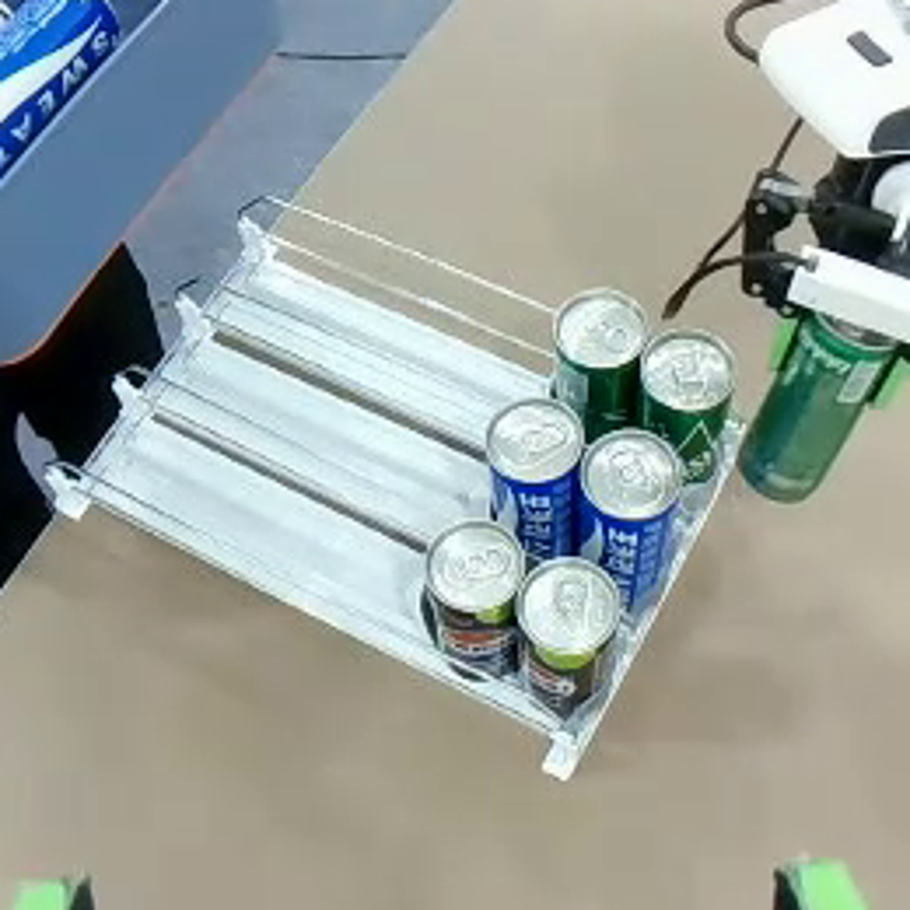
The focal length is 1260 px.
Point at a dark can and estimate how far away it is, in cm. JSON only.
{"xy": [568, 600], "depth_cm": 62.2}
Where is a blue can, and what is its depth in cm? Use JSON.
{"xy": [631, 474], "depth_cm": 63.2}
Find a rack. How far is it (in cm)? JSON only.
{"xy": [299, 442], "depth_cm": 81.7}
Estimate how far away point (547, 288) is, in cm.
85.8
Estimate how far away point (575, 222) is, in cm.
88.2
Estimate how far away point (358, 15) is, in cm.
225.6
